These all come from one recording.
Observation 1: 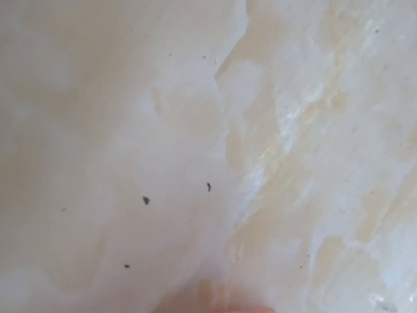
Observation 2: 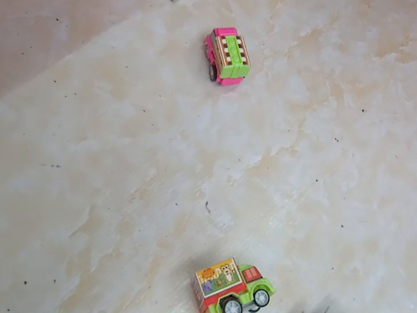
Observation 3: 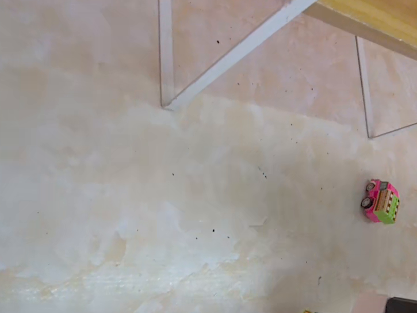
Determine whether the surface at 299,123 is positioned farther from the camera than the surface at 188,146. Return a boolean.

true

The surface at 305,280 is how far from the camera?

approx. 14.8 inches

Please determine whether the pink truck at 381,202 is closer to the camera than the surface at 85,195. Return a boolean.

false

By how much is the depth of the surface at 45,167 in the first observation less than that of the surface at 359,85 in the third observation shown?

15.2 inches

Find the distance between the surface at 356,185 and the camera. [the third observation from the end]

approx. 4.3 inches

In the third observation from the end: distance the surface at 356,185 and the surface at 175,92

approx. 2.3 inches

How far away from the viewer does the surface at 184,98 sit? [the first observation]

approx. 4.5 inches

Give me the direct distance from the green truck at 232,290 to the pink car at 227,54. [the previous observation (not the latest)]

approx. 6.9 inches

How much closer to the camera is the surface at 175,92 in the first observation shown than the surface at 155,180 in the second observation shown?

7.5 inches

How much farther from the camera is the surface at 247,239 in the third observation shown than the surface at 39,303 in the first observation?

9.5 inches

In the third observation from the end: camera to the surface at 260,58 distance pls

approx. 4.5 inches

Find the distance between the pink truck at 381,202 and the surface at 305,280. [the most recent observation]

approx. 5.1 inches

